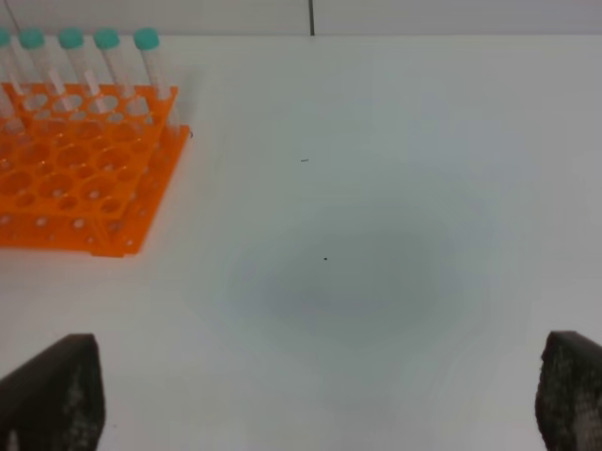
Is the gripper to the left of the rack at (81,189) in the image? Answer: Nope
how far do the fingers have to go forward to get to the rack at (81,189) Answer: 34.1 cm
